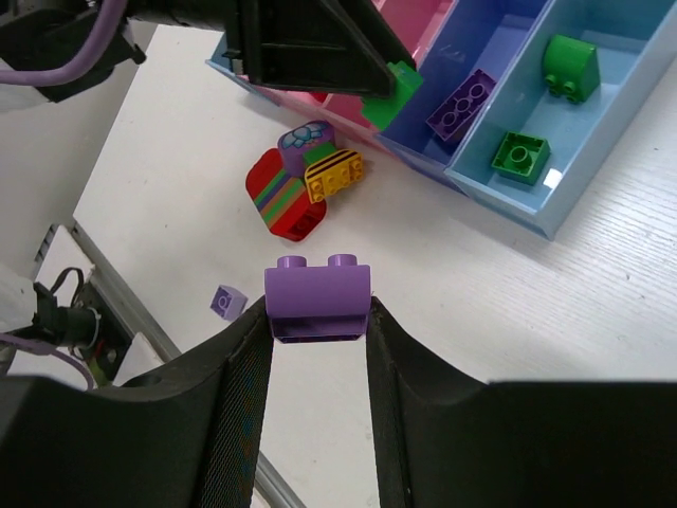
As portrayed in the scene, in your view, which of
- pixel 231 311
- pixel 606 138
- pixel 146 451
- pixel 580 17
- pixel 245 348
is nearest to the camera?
pixel 146 451

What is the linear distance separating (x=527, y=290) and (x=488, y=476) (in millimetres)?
320

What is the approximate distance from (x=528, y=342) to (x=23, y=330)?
618 mm

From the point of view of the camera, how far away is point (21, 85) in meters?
0.266

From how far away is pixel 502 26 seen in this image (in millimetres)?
377

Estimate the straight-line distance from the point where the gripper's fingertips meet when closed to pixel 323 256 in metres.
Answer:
0.300

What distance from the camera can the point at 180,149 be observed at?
2.133 ft

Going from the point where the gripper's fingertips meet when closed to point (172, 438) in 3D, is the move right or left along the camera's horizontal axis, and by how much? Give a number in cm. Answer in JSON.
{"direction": "left", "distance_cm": 1.6}

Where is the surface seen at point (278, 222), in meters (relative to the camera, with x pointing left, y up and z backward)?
(0.066, 0.041, -0.453)

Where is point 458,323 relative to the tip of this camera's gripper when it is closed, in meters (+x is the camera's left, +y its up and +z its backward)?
(-0.109, -0.037, -0.204)

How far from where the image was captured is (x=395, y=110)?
248 mm

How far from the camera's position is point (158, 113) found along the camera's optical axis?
28.01 inches

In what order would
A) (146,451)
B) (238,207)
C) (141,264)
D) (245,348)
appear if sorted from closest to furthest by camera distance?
(146,451) < (245,348) < (238,207) < (141,264)

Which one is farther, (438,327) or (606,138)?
(438,327)

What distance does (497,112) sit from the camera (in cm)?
30.9

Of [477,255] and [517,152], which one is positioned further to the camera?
[477,255]

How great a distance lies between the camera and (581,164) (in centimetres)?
27.6

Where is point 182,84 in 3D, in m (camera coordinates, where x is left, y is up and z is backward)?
(0.260, 0.293, -0.685)

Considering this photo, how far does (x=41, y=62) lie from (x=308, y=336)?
0.900ft

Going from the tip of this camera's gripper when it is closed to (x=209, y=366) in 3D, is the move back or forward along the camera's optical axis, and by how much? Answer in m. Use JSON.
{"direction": "back", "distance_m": 0.065}

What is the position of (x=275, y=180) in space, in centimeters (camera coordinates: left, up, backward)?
(7.1, 9.0, -46.7)

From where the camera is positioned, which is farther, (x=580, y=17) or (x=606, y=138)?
(x=580, y=17)

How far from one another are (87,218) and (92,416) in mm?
882

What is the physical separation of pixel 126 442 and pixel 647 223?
34.8cm

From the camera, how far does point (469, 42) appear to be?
0.364m

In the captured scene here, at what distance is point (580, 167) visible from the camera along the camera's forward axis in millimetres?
277

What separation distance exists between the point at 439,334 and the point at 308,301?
0.260 metres
